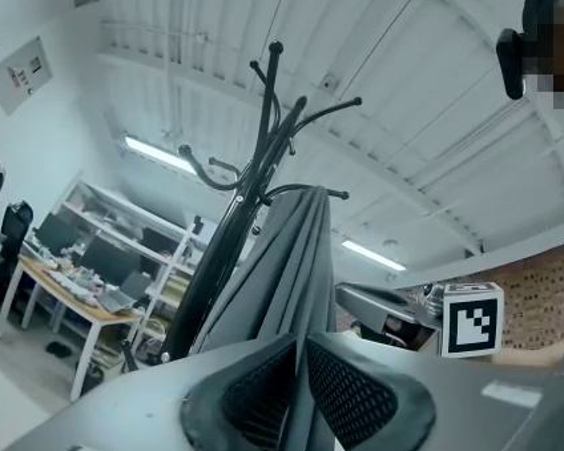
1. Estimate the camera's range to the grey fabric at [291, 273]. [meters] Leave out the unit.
0.197
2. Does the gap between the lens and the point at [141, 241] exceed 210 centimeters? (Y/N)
Y.
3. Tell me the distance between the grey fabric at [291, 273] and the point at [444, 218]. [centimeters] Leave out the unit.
264.0
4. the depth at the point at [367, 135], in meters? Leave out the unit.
1.666
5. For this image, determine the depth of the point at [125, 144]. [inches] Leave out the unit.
108.2
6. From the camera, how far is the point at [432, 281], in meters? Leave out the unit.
2.731
